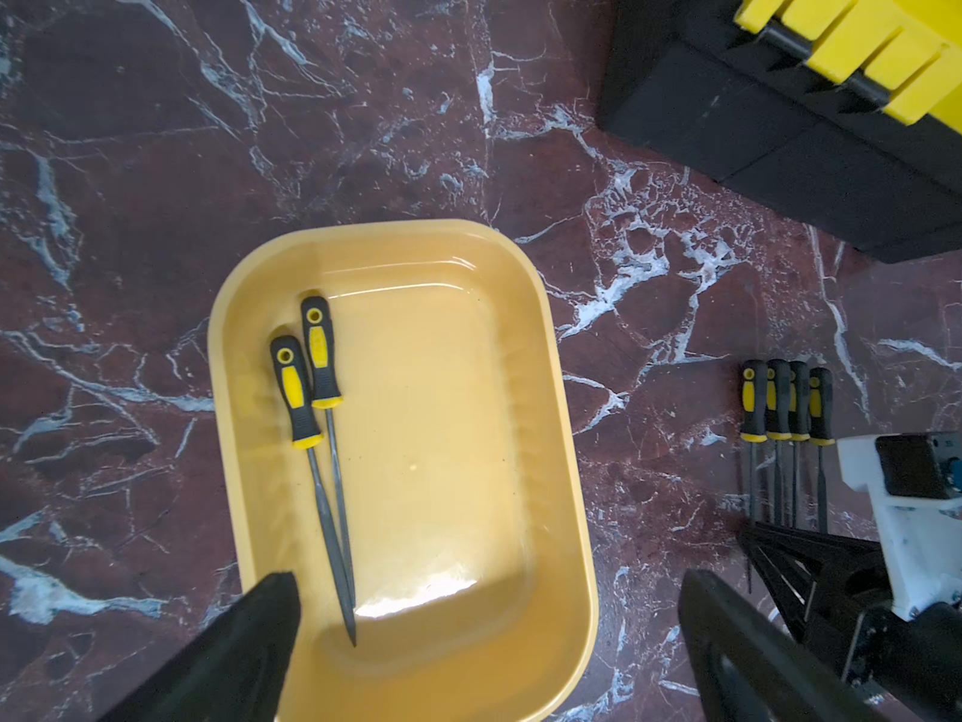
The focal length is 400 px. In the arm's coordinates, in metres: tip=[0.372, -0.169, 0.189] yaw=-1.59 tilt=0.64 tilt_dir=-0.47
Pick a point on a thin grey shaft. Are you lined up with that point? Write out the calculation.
Thin grey shaft: pixel (342, 517)
Where the gripper would land if it went straight down: (404, 473)
Gap right in the picture ≈ -0.037 m
Gap up in the picture ≈ -0.023 m
Picture right, in the arm's axes = (cos(yaw), sin(yaw)) = (cos(-1.59), sin(-1.59)) = (-0.019, -1.000)
Picture up, in the arm's axes = (-sin(yaw), cos(yaw)) = (1.000, -0.019)
Move = gap right × picture right + gap up × picture up = -0.037 × (-0.019, -1.000) + (-0.023) × (1.000, -0.019) = (-0.022, 0.037) m
Target = tip + move = (0.372, -0.169) + (-0.022, 0.037) = (0.350, -0.132) m
Length of the move = √((-0.022)² + 0.037²) = 0.043 m
Lined up (within 0.02 m)? 0.043 ≥ 0.02, so no
